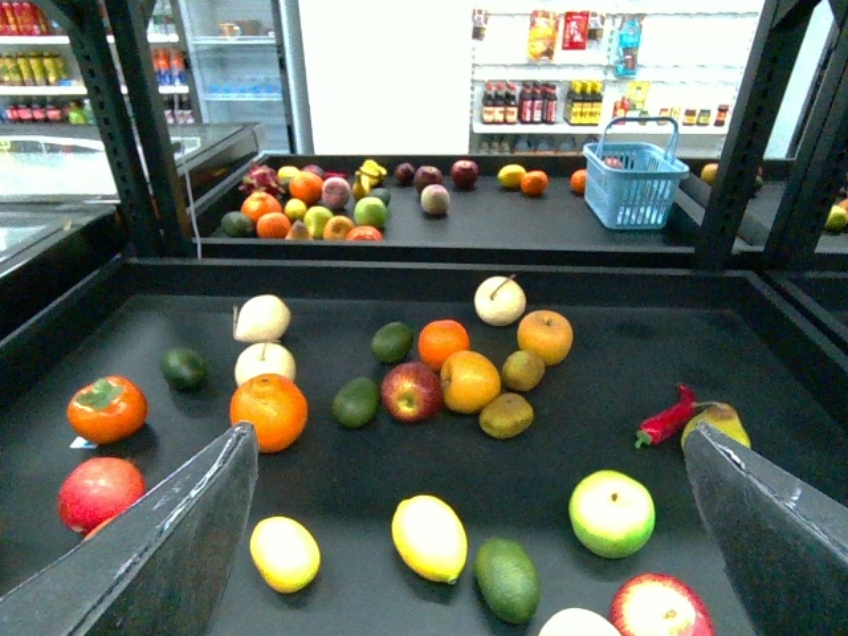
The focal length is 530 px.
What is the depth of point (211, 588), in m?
0.085
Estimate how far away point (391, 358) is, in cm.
83.0
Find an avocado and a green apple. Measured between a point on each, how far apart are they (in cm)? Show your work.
Avocado: pixel (506, 579), depth ≈ 48.0 cm
Green apple: pixel (611, 513), depth ≈ 52.2 cm
Offset across the image ≈ 12.0 cm
Depth offset = 52.2 - 48.0 = 4.2 cm
Distance = √(offset across the image² + depth offset²) = √(12.0² + 4.2²) = 12.7 cm
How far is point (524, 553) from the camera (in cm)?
50.5
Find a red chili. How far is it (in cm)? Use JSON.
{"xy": [665, 418], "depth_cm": 68.8}
